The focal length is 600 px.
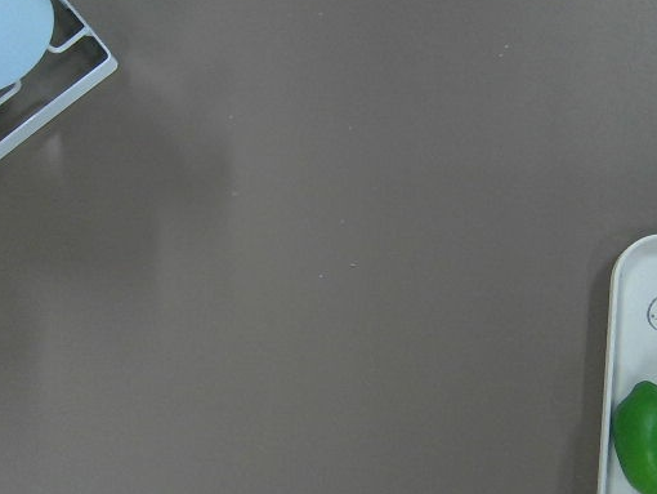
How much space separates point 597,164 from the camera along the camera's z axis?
40.3 centimetres

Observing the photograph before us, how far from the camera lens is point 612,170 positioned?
403 millimetres

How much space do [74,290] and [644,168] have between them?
38.6 cm

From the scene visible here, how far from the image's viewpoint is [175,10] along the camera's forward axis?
414 millimetres

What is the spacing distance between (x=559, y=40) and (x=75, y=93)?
0.327 m

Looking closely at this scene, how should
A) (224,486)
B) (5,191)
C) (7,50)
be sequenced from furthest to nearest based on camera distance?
(5,191) > (224,486) > (7,50)

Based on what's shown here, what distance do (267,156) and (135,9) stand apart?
13.5cm

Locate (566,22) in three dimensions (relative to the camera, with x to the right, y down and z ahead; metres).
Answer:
(0.164, -0.155, 0.417)

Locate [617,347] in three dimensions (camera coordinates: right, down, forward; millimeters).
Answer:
(188, 65, 383)

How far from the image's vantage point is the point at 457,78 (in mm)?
410

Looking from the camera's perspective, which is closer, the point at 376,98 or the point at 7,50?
the point at 7,50

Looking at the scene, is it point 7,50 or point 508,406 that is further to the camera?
point 508,406

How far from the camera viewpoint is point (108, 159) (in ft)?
1.310

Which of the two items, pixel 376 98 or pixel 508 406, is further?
pixel 376 98

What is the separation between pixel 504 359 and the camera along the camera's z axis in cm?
38.4

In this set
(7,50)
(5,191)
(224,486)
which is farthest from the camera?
(5,191)

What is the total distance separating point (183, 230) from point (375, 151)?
137 millimetres

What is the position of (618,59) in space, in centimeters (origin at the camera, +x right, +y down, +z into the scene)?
(20.0, -12.9, 41.4)

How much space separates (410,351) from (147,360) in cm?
16.8

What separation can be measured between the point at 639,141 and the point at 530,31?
10.6 centimetres

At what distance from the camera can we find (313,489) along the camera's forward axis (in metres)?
0.371

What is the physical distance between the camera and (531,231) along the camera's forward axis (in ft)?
1.299

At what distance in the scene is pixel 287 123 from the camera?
0.404 meters
